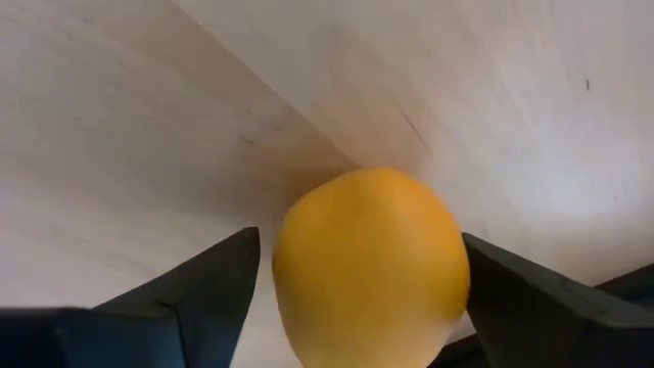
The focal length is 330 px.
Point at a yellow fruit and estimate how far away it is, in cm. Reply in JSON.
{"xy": [371, 271], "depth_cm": 7.8}
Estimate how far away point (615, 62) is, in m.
0.091
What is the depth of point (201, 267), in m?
0.074
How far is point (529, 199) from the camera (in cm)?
12.5
